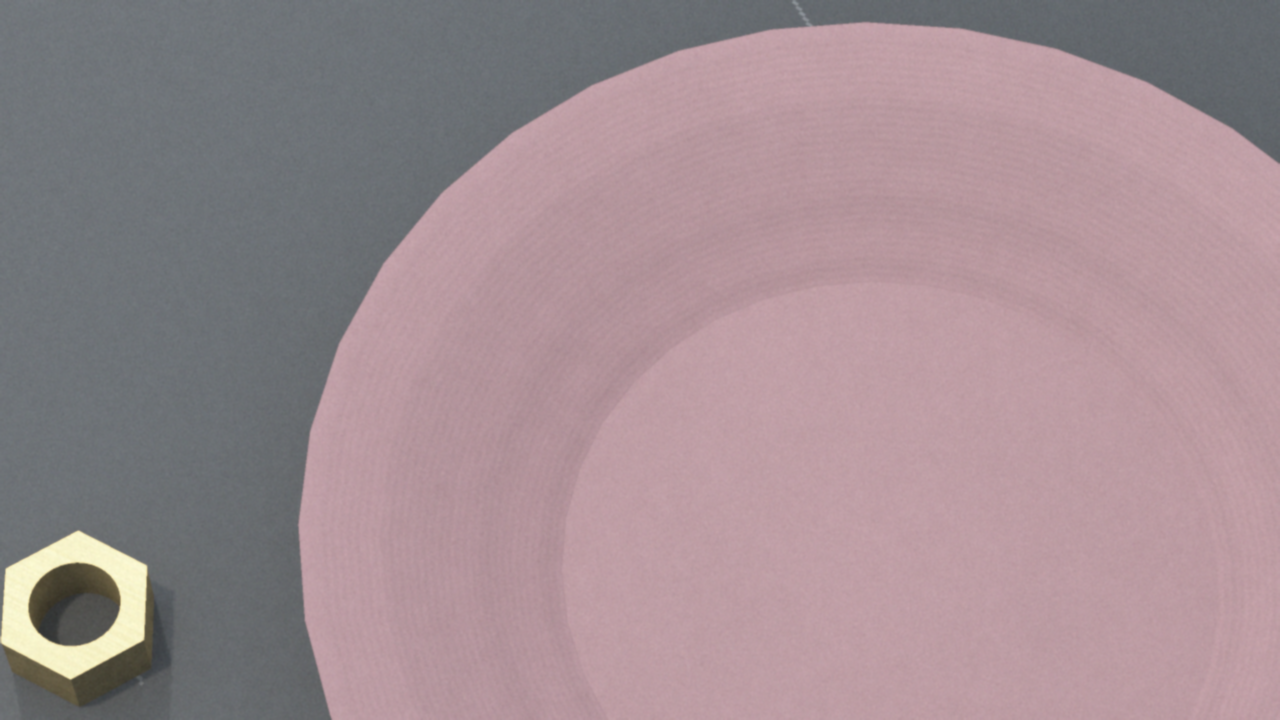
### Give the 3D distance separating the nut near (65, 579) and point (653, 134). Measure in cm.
10.7

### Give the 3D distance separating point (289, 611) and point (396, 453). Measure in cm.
2.8

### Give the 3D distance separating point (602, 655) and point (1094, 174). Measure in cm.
10.3

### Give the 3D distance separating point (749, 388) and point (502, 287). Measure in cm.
3.9

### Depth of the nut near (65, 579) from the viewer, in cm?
44.5

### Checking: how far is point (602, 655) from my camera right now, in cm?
44.3

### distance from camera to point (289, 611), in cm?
45.0

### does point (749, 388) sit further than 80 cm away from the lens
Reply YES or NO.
NO

